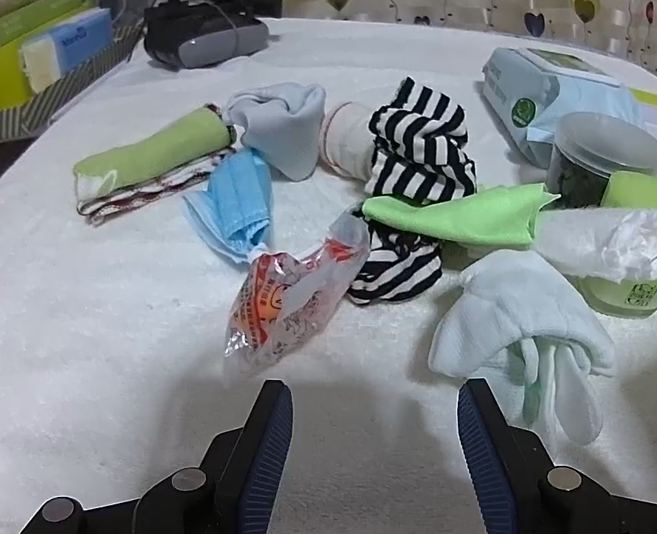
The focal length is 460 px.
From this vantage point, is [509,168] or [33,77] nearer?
[509,168]

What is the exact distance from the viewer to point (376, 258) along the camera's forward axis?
19.7 centimetres

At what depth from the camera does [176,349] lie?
193mm

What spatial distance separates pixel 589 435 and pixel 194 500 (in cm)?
11.8

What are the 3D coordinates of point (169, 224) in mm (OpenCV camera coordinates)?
(-94, -25, 259)

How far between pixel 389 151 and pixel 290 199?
79 millimetres

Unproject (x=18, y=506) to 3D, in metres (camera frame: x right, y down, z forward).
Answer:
(-0.128, 0.094, 0.134)

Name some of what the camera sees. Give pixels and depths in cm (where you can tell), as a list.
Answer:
- cluttered shelf [4,52]
- striped black-and-white cloth [422,147]: 19.4 cm
- lime green cloth [454,217]: 19.0 cm
- white rolled cloth [609,239]: 14.2 cm
- pale mint sock [510,318]: 13.6 cm
- printed plastic packet [292,295]: 15.6 cm

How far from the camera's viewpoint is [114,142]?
348mm

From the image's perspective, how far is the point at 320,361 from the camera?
0.614 ft

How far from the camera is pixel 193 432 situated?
0.163 meters

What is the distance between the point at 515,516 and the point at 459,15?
0.853m

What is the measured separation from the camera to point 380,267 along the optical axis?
7.64 inches

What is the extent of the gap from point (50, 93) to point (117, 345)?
15.98 inches

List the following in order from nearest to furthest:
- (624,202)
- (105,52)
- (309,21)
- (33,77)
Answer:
1. (624,202)
2. (33,77)
3. (105,52)
4. (309,21)

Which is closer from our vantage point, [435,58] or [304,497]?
[304,497]

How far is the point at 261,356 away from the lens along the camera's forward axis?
0.179 metres

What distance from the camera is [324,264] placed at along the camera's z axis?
0.171m
